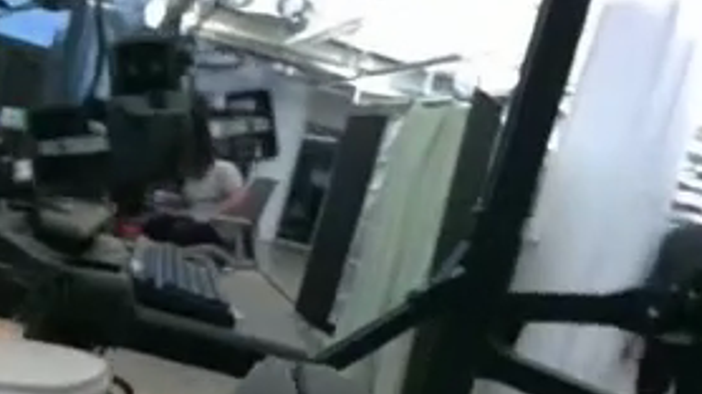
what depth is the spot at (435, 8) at roughly 14.9 ft
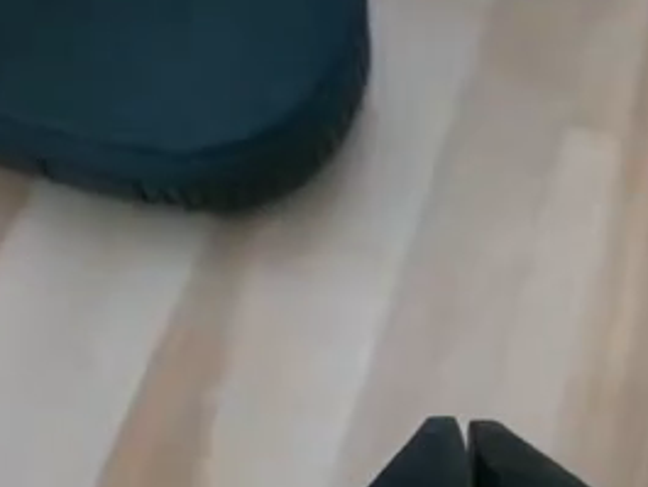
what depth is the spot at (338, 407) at roughly 0.6 ft
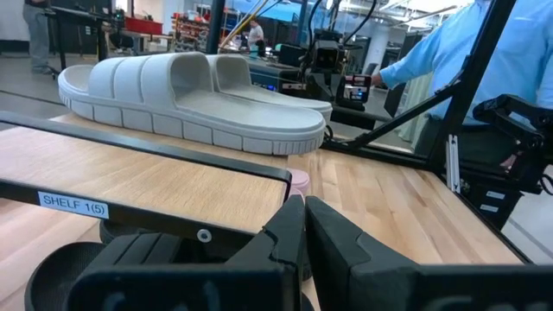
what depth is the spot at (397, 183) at roughly 1.5 ft
